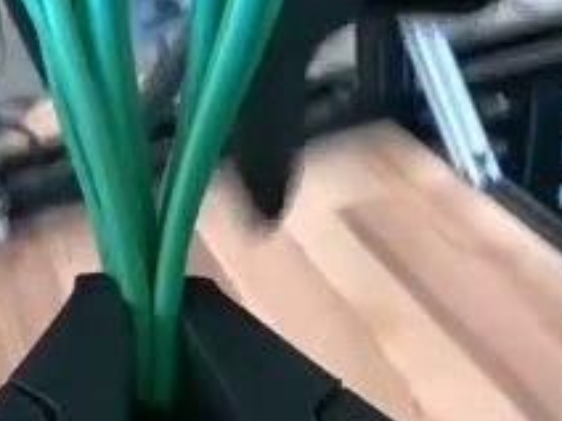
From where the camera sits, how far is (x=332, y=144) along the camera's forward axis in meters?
0.69

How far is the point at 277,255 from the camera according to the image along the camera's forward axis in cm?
56.8

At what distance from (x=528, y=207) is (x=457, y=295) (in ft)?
0.35

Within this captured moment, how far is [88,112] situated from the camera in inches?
3.56

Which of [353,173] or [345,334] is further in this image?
[353,173]

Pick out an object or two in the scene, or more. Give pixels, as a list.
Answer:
- looped green cable (168, 17)

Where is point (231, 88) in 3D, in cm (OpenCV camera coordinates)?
(-0.5, -1.3, 9.1)

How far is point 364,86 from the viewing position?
70.1 cm

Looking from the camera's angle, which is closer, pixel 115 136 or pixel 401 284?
pixel 115 136

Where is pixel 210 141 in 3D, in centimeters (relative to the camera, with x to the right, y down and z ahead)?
(-0.8, -0.7, 9.0)

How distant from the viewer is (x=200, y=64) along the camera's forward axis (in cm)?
9.2

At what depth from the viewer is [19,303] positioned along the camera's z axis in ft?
1.74

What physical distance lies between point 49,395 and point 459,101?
1.965 feet

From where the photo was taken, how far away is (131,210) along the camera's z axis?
0.304ft

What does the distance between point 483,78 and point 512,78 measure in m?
0.03

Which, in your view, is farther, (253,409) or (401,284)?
(401,284)

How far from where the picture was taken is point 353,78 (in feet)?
2.36

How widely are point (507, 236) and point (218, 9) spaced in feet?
1.66
